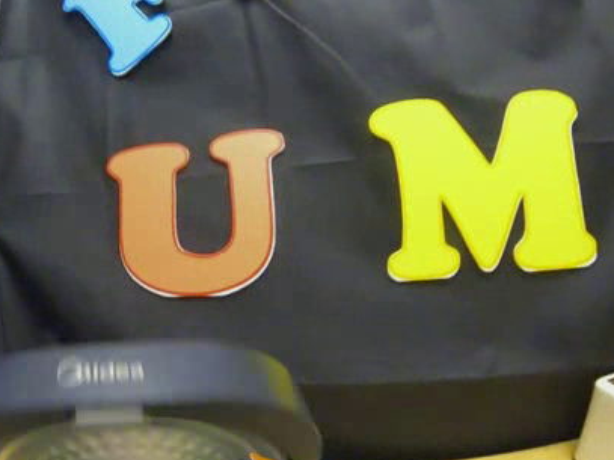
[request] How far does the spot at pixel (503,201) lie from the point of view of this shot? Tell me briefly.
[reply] Seen from the camera, the spot at pixel (503,201) lies at a depth of 26.4 inches.
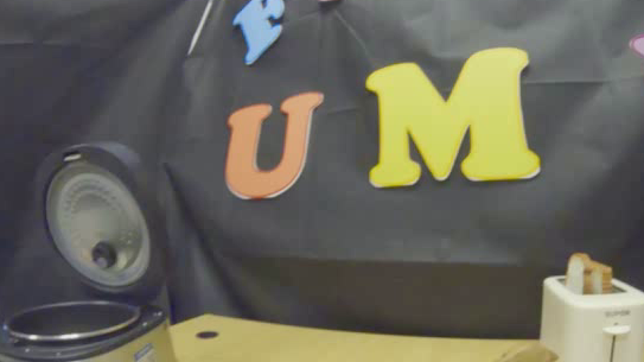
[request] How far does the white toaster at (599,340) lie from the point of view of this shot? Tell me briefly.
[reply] Seen from the camera, the white toaster at (599,340) lies at a depth of 14.1 inches.
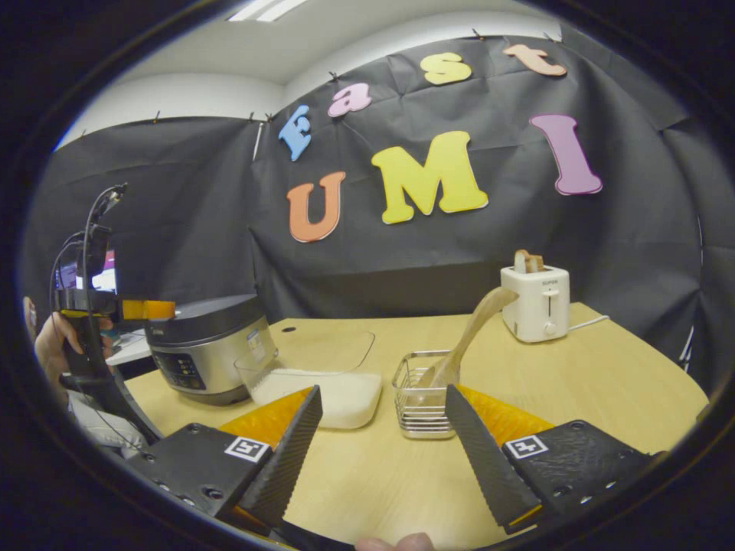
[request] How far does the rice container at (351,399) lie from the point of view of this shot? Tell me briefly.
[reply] Seen from the camera, the rice container at (351,399) lies at a depth of 11.1 inches.
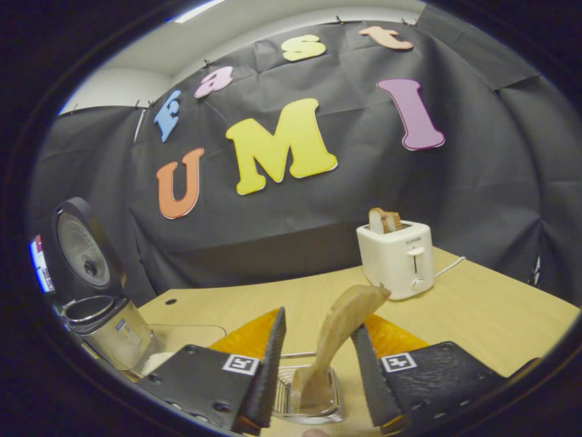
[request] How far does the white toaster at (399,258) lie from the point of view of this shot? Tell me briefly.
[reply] Seen from the camera, the white toaster at (399,258) lies at a depth of 13.2 inches.
